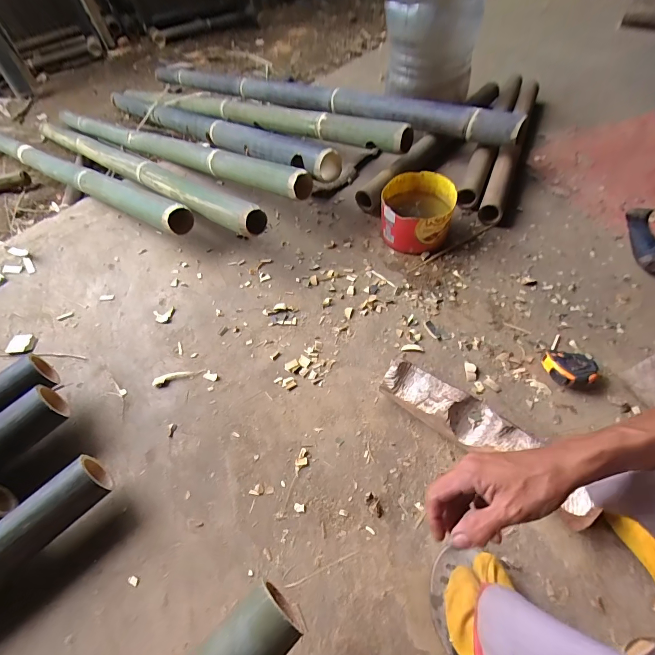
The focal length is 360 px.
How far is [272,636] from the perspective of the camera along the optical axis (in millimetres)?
324

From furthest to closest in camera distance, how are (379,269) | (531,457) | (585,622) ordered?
1. (379,269)
2. (585,622)
3. (531,457)

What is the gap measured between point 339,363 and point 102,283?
1.798 feet

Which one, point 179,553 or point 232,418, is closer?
point 179,553

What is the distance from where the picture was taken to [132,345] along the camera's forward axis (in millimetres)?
687

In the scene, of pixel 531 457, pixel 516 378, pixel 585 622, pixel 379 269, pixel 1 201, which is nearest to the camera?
pixel 531 457

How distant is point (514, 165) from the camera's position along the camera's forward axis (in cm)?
77.8

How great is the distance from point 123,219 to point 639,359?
111.0 centimetres

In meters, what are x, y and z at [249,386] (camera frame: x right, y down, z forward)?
(-0.133, 0.101, 0.622)

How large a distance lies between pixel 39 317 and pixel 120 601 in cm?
56.2

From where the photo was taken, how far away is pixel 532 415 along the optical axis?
0.554 meters

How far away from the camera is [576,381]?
1.804 feet

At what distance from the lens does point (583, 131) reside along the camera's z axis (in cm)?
88.2

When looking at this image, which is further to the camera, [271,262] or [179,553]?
[271,262]

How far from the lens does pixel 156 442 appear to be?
576 mm

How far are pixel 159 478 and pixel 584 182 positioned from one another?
1002mm

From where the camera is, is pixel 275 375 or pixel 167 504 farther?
pixel 275 375

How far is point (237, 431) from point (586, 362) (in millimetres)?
553

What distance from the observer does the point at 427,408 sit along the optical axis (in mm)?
528

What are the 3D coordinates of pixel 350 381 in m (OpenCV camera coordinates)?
(0.039, 0.091, 0.616)

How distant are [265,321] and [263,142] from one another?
1.459 ft

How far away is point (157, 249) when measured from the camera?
0.836 meters

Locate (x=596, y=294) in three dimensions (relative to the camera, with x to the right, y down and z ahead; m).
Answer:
(0.486, -0.059, 0.658)
